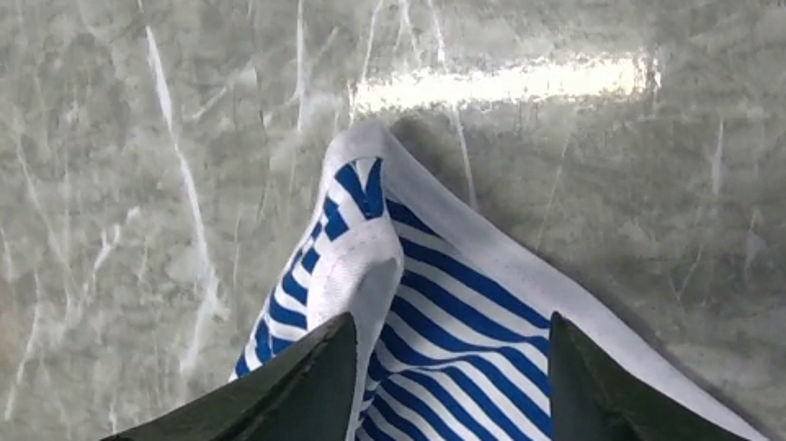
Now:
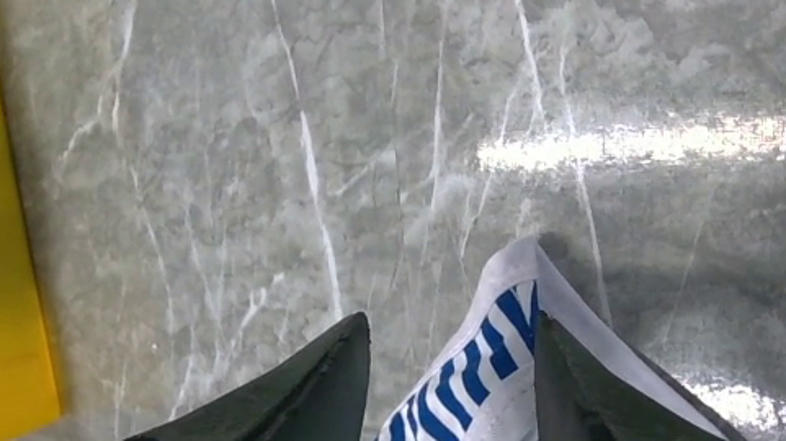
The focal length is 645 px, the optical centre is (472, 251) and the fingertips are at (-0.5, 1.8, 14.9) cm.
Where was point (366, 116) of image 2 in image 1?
[222, 32]
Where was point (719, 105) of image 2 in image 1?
[584, 17]
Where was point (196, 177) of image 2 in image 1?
[27, 103]
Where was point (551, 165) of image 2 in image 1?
[421, 82]
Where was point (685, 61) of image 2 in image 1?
out of view
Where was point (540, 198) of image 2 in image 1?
[410, 116]
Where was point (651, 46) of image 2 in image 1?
out of view
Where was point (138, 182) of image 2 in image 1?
out of view
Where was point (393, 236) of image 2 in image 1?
[258, 161]
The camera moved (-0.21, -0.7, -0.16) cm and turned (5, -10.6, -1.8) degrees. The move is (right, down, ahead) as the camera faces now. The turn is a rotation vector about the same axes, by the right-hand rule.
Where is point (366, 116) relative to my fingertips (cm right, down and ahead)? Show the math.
Match in image 1: (222, 32)
Lens distortion: small, but the shift is too small to rely on once the turn is undone
Estimated depth ≈ 22.0 cm
Right of the camera = (x − centre x) × depth ÷ focal length = (366 − 472) × 22.0 ÷ 645 = -3.6 cm
Down from the camera = (y − centre y) × depth ÷ focal length = (116 − 251) × 22.0 ÷ 645 = -4.6 cm
Offset = (right, down, depth) − fingertips = (-3.6, -4.6, 22.0) − (-0.5, 1.8, 14.9) = (-3.1, -6.4, 7.1) cm
Between the fingers? no
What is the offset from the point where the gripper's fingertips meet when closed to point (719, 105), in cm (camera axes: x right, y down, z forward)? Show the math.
Match in image 1: (584, 17)
Lens distortion: small
Corrected for the turn = (584, 17) rotated by (-5, 10.6, 1.8) degrees = (714, 74)
Shift in y = 74 − 105 = -31 px
Pixels from centre = 74 − 251 = -177 px
Depth = (focal length × move down − pixels from centre × move ahead) ÷ shift = (645 × (-0.7) − (-177) × (-0.16)) ÷ (-31) = (-451.5 − 28.32) ÷ (-31) = -479.82 ÷ (-31) = 15.5 cm
Right of the camera = (x − centre x) × depth ÷ focal length = (719 − 472) × 15.5 ÷ 645 = 5.9 cm
Down from the camera = (y − centre y) × depth ÷ focal length = (105 − 251) × 15.5 ÷ 645 = -3.5 cm
Offset = (right, down, depth) − fingertips = (5.9, -3.5, 15.5) − (-0.5, 1.8, 14.9) = (6.4, -5.3, 0.6) cm
Between the fingers? no
